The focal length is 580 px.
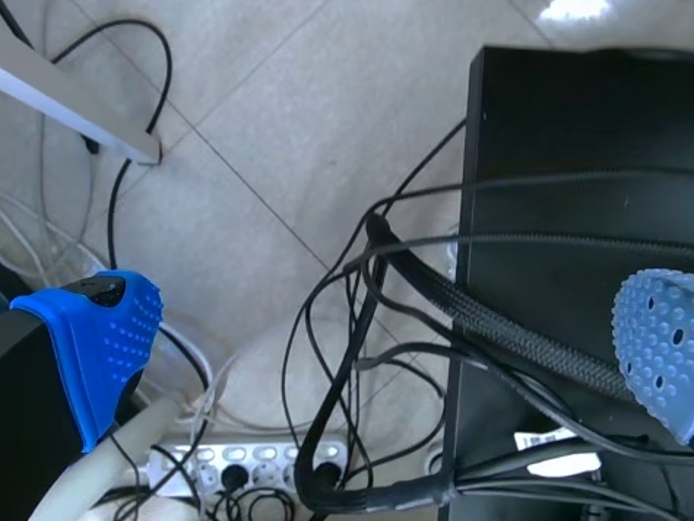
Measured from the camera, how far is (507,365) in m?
0.306

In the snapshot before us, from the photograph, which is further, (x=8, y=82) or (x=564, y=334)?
(x=8, y=82)

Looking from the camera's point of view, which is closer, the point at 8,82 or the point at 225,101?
the point at 8,82

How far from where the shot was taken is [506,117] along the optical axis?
322 mm

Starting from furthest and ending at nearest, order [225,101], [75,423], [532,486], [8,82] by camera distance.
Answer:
[225,101]
[8,82]
[532,486]
[75,423]

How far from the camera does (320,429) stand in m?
0.590

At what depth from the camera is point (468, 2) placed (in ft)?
2.682

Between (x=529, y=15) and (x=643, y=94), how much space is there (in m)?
0.565

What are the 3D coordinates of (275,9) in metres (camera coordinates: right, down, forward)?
(-0.101, -0.356, 0.815)

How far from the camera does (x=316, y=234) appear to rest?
2.694 feet

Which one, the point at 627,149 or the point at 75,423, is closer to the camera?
the point at 75,423

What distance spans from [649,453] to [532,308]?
9.3 cm

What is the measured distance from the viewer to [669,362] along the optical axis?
0.298ft

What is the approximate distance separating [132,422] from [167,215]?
12.02 inches

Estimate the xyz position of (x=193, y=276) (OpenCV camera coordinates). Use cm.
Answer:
(-22.0, 2.3, 82.1)

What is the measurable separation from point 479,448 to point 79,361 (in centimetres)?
27.6

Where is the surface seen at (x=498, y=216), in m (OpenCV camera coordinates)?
(0.085, -0.025, 0.324)

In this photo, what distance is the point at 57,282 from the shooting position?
81.7 centimetres

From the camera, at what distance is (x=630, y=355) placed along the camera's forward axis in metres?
0.102

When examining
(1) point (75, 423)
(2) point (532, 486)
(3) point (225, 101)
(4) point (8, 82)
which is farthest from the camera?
(3) point (225, 101)

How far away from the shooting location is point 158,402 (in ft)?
2.520

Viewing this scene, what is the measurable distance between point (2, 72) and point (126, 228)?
0.428 m

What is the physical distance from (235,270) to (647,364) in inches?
29.69
